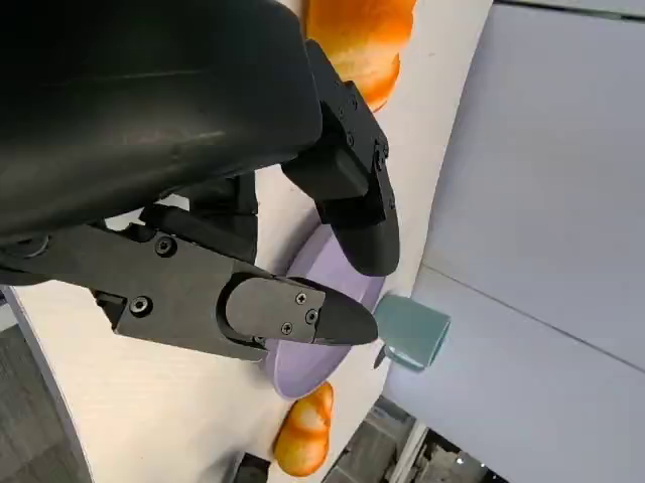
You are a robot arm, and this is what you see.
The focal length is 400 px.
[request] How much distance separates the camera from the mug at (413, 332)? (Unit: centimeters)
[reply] 55
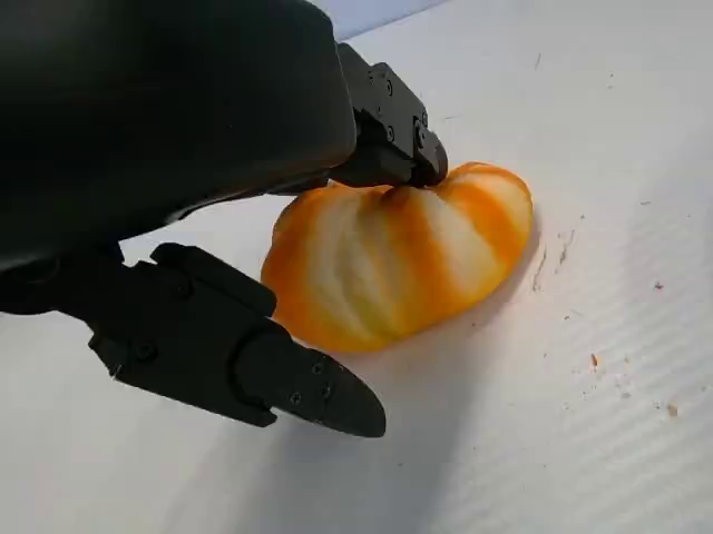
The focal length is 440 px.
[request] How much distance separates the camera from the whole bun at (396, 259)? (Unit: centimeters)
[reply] 15
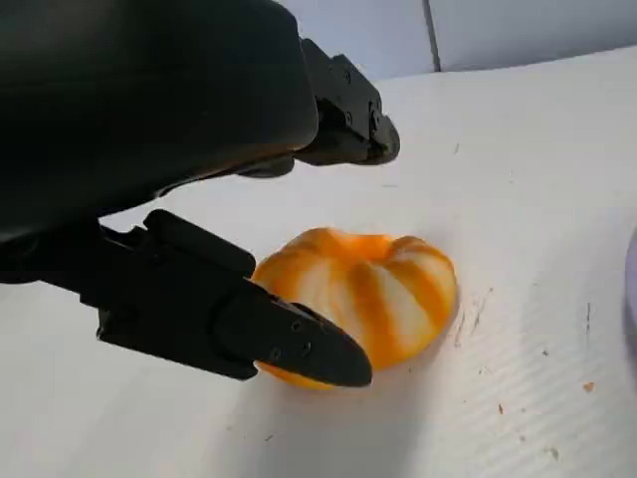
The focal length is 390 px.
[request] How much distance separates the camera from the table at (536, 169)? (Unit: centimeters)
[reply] 26
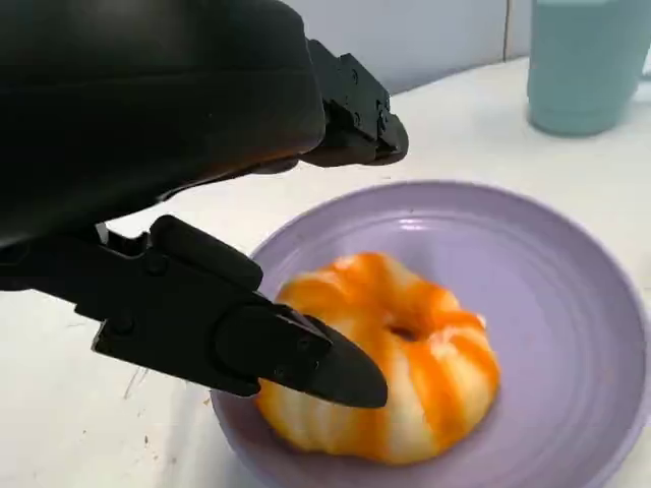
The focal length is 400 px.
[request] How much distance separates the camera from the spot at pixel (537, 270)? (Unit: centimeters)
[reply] 21
